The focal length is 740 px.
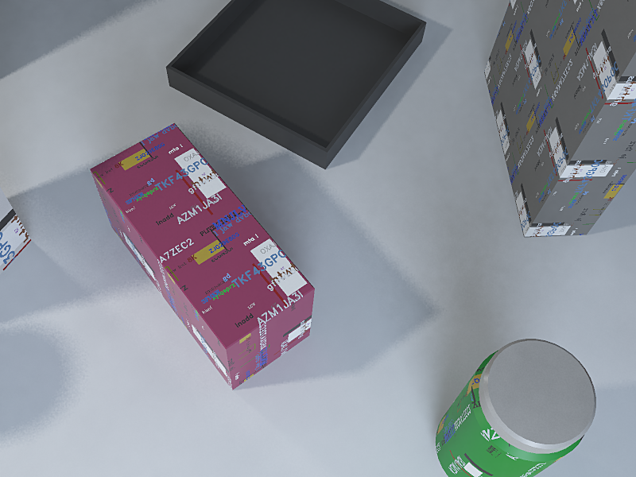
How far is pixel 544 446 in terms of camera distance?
0.399m

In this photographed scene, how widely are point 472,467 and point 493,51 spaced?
387mm

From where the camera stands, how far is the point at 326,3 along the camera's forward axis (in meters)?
0.739

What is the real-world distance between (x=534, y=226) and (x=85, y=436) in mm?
383

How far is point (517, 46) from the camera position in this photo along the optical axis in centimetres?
61.6

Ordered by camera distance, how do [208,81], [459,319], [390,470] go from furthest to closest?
[208,81], [459,319], [390,470]

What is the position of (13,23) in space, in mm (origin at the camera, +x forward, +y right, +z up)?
(708, -293, 207)

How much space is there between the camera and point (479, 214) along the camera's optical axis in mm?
629

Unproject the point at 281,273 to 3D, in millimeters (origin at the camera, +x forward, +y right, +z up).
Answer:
(496, -25, -23)

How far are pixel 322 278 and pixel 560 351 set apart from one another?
0.713ft

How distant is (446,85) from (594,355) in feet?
0.931

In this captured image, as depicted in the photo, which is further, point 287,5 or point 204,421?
point 287,5

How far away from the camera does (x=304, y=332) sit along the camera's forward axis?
21.76 inches

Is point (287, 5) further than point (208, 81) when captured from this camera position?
Yes

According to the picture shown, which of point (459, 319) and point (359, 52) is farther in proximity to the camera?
point (359, 52)

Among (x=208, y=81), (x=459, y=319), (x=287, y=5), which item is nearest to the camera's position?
(x=459, y=319)

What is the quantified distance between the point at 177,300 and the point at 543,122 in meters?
0.308

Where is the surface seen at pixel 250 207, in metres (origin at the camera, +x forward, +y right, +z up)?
(0.621, -0.057, 0.026)

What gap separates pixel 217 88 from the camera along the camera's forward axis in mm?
678

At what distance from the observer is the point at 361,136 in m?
0.663

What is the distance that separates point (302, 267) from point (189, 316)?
11.3cm

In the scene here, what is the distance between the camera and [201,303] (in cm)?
48.2

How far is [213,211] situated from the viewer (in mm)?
517
